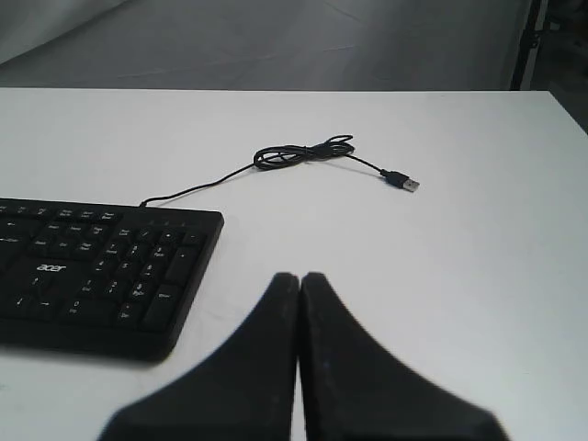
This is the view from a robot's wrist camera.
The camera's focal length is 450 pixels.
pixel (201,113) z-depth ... 0.62 meters.
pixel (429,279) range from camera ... 0.36 meters.
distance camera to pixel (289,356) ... 0.08 meters.
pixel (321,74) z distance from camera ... 1.09 meters.
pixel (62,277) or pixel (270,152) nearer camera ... Pixel (62,277).
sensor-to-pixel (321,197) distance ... 0.45 meters.
